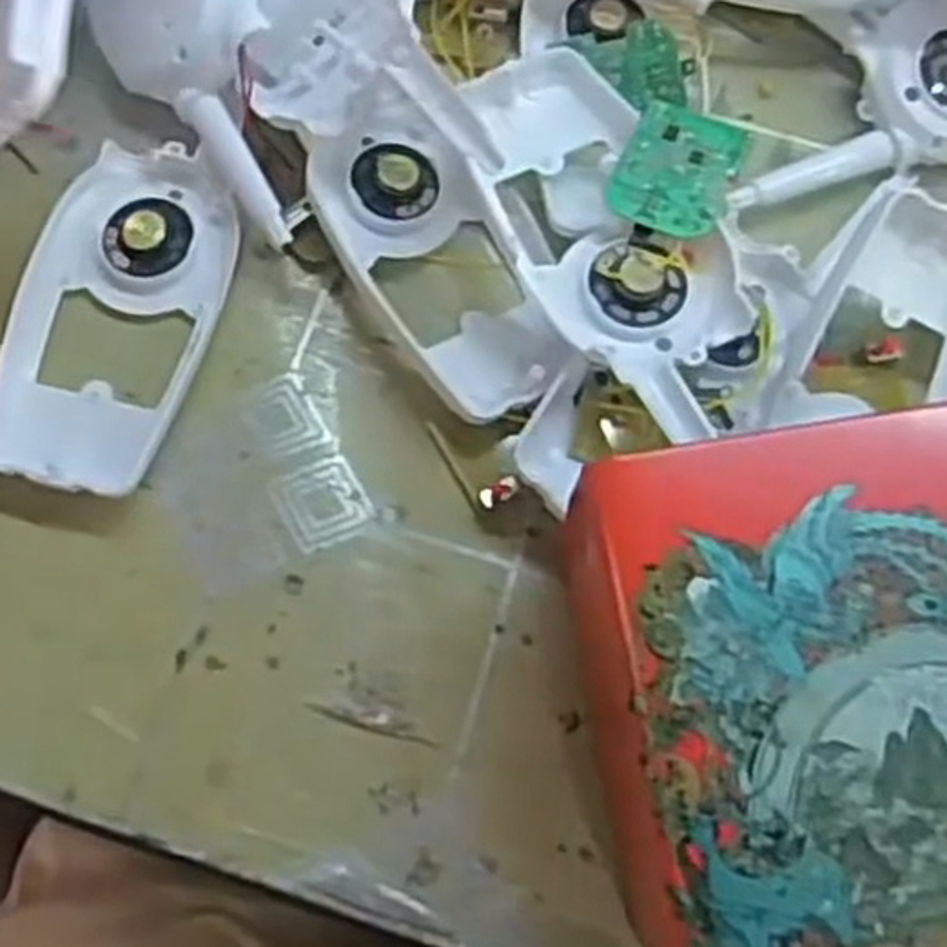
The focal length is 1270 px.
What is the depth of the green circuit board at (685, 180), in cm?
37.6
